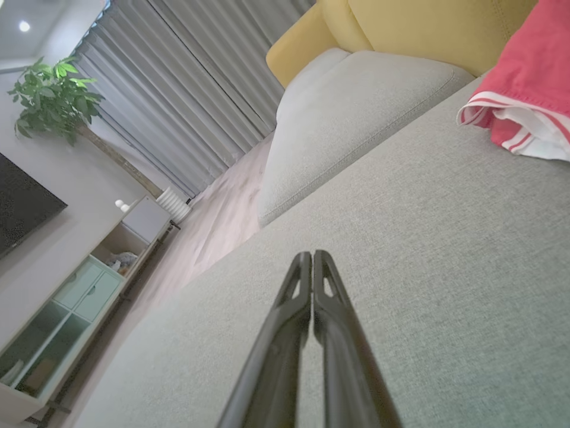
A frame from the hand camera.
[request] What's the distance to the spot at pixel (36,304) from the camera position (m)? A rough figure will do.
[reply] About 2.1 m.
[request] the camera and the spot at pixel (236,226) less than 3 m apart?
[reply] Yes.
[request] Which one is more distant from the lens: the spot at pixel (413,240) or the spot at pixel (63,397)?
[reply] The spot at pixel (63,397) lies farther out.
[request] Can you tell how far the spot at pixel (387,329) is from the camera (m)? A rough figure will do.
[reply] Looks like 0.2 m.
